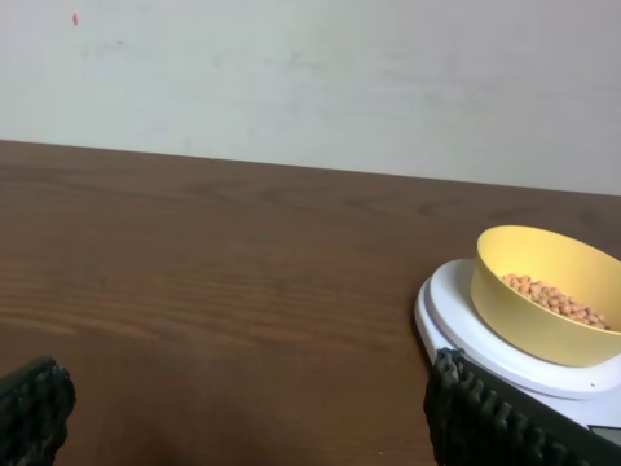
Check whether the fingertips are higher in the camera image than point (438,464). Yes.
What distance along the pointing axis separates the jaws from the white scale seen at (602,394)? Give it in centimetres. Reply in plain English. Counting only the direction the gripper points, the white scale seen at (602,394) is ahead of the jaw tips by 13.2 cm.
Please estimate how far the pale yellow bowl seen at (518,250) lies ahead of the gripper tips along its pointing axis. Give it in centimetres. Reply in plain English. In the gripper's forward direction, the gap from the tips to the pale yellow bowl seen at (518,250) measures 23.4 cm.
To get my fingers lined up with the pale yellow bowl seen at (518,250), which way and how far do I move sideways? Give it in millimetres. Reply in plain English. Lining my fingers up with the pale yellow bowl seen at (518,250) takes a sideways move of 219 mm to the right.
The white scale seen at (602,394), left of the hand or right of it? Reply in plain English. In this image, the white scale seen at (602,394) sits on the gripper's right.
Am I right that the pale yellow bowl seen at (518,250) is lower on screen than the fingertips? No.
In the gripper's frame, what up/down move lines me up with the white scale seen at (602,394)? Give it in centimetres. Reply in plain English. In the tool frame, the vertical correction needed to align with the white scale seen at (602,394) is 14.6 cm down.
